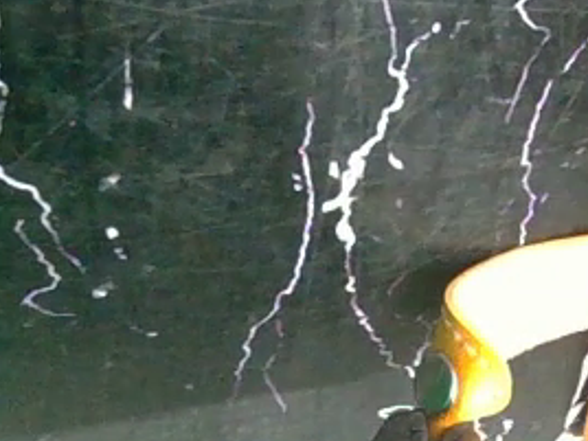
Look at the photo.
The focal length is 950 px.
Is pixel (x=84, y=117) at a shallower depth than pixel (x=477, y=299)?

Yes.

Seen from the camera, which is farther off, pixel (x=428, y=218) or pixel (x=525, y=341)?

Pixel (x=525, y=341).

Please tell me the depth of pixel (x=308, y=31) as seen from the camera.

~11.1 cm.

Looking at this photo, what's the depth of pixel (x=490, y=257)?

~14.7 cm.

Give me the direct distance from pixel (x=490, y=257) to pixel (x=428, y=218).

~1.6 cm.

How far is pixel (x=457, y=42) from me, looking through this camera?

~11.9 cm.

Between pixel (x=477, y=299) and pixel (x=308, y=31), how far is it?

~5.7 cm.

